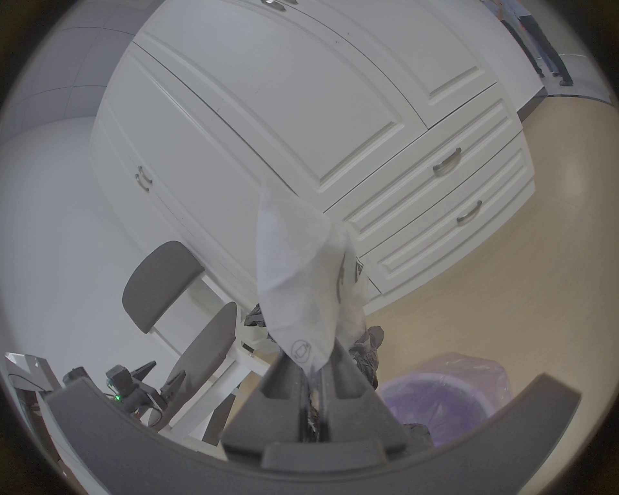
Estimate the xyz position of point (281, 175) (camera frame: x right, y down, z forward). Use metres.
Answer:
(-0.076, -0.198, 0.433)

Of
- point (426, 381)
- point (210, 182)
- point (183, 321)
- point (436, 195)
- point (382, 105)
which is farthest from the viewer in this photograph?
point (183, 321)

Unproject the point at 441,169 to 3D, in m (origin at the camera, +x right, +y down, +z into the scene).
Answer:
(0.357, -0.213, 0.354)

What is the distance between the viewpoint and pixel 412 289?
1.832 ft

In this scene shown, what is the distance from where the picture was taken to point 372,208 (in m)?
0.438

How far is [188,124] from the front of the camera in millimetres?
378

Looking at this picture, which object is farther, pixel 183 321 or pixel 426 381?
pixel 183 321

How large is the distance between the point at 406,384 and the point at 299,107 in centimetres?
60.7

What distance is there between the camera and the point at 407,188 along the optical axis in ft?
1.309

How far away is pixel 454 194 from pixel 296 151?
0.464 metres

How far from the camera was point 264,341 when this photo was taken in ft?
2.679

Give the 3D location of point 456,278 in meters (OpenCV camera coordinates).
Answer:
(0.502, 0.102, 0.449)

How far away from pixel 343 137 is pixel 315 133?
0.072 meters

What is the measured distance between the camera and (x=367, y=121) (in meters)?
0.343

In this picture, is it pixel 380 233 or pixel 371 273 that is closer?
pixel 380 233

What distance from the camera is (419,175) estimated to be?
1.239 ft

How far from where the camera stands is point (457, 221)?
1.351ft

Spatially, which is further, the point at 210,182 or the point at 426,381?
the point at 210,182

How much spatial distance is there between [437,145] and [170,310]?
4.611ft

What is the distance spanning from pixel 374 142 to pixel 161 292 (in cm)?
85.4

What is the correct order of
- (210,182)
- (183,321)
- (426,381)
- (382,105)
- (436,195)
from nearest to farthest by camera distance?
(426,381), (382,105), (436,195), (210,182), (183,321)

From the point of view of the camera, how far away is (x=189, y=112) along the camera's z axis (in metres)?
0.360

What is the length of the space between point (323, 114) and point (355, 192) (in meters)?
0.221
